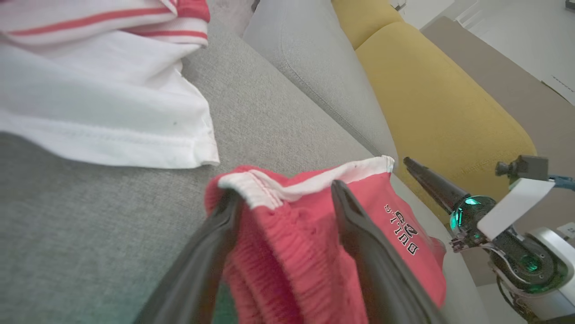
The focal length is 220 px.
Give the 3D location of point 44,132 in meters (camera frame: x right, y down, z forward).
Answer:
(-0.087, -0.014, 0.074)

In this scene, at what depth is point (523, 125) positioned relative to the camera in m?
0.827

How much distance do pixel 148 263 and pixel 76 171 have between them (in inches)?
1.91

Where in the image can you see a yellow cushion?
(440, 103)

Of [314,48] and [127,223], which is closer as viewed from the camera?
[127,223]

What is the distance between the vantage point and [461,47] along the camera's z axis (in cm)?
121.4

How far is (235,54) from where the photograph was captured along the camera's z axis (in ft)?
0.751

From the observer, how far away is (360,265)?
74 millimetres

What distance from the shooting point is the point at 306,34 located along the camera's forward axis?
59.5cm

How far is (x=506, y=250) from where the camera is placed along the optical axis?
209 mm

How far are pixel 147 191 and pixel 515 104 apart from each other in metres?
1.326

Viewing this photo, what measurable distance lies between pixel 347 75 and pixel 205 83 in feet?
1.932

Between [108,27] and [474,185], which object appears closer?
[108,27]

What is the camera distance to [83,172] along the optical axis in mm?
88

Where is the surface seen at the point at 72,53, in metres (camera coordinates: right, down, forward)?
(-0.093, -0.051, 0.089)

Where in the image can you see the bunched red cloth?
(288,242)

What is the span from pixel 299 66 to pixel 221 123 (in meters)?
0.389

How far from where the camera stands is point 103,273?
7.9 centimetres
